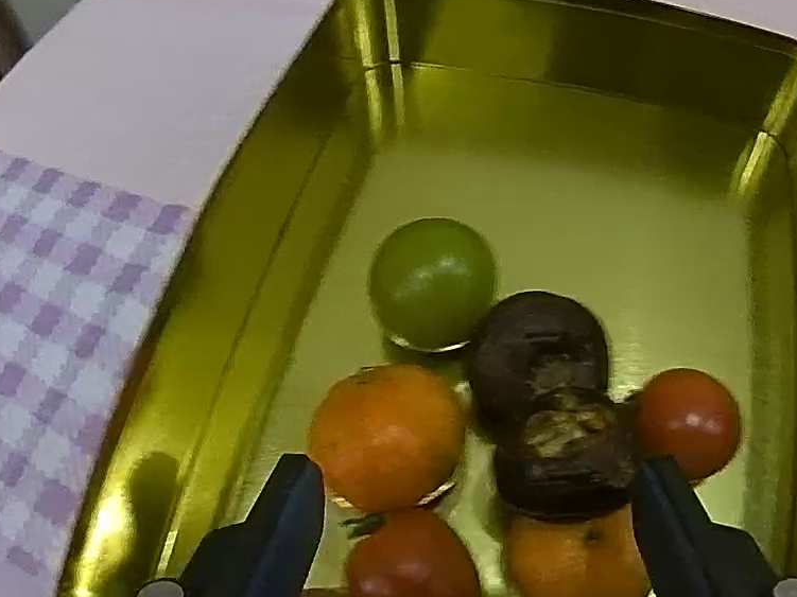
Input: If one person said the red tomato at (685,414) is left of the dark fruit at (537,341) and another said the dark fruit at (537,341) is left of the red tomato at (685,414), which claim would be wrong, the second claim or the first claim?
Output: the first claim
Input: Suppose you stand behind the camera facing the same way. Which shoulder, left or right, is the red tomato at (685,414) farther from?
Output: left
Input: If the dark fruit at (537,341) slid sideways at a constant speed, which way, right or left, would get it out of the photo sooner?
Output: right
